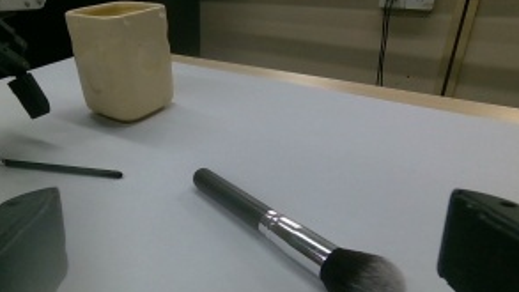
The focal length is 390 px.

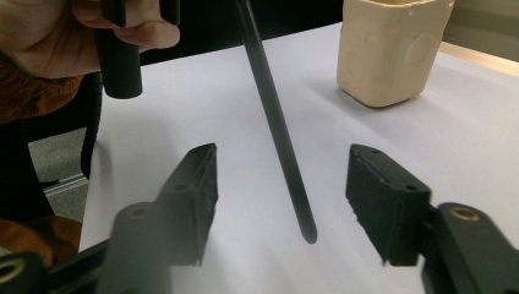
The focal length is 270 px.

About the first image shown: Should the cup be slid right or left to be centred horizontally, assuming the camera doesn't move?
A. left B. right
B
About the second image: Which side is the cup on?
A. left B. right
B
